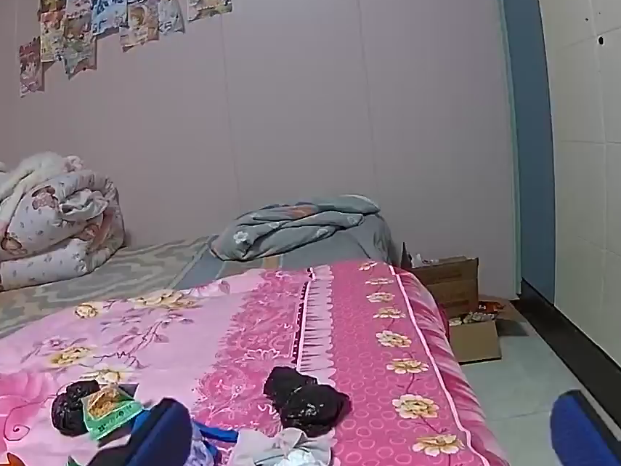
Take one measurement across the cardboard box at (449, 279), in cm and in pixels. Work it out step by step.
Actual span ≈ 24.1 cm
Endpoints: (443, 259), (461, 316)
Apparent span = √((461 - 443)² + (316 - 259)²) = 60 px
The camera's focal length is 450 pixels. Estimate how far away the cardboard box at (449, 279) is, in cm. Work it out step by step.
Depth = focal length · actual span / apparent span = 450 · 24.1 / 60 = 180.8 cm
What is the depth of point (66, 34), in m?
1.575
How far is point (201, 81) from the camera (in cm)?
171.8
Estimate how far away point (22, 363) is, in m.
0.624
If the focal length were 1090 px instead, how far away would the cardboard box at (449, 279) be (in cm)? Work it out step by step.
Depth = focal length · actual span / apparent span = 1090 · 24.1 / 60 = 437.8 cm
